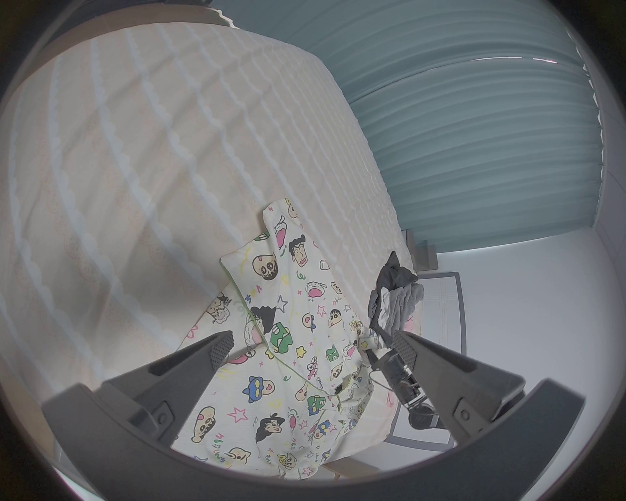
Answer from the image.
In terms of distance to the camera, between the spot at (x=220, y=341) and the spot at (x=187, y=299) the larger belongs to the spot at (x=187, y=299).
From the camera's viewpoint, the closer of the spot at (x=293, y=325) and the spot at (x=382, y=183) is the spot at (x=293, y=325).
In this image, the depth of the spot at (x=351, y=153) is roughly 65.3 centimetres.
